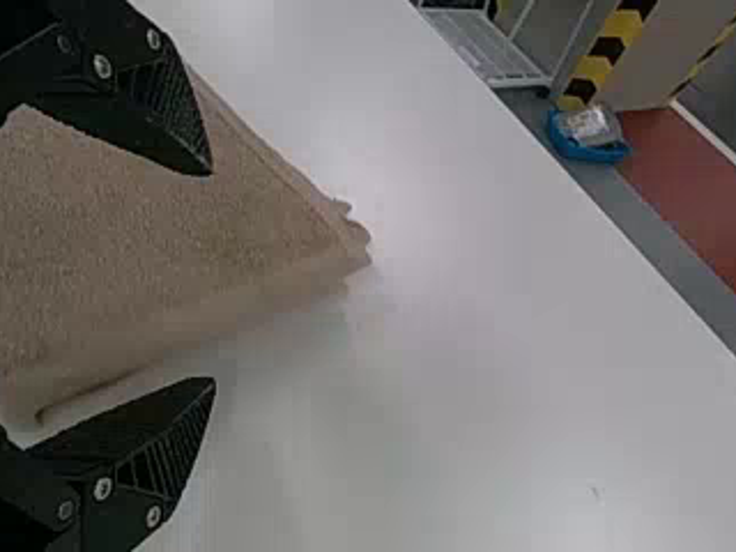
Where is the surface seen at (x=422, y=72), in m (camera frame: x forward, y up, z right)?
(0.418, 0.172, 0.046)

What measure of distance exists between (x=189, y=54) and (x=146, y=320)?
0.746 ft

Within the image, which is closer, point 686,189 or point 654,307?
point 654,307

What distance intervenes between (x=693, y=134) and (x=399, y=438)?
2.878 meters

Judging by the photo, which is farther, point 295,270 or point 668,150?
point 668,150

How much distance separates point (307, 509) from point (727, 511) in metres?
0.210

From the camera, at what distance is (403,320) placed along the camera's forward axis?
0.261 m

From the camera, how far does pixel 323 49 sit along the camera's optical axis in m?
0.400

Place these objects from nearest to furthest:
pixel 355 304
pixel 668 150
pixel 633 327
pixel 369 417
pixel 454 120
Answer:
pixel 369 417, pixel 355 304, pixel 633 327, pixel 454 120, pixel 668 150

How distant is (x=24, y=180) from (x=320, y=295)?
0.143 meters

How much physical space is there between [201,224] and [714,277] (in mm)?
2013

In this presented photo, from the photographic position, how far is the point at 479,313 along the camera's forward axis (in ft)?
0.908

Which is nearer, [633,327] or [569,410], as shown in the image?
[569,410]

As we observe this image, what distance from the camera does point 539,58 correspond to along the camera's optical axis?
84.79 inches

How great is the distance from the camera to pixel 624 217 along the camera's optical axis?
1.810 meters

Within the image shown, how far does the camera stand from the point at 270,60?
0.372 meters

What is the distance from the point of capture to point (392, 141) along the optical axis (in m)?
0.351

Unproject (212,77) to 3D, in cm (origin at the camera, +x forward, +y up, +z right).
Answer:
(34.2, 13.4, -10.4)

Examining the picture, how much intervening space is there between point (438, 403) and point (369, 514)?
6.0 cm

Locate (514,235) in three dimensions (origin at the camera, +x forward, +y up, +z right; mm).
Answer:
(323, 27, 96)

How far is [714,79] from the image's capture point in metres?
3.018

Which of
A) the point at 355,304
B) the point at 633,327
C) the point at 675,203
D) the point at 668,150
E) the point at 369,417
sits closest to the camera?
the point at 369,417

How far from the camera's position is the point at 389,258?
0.285m
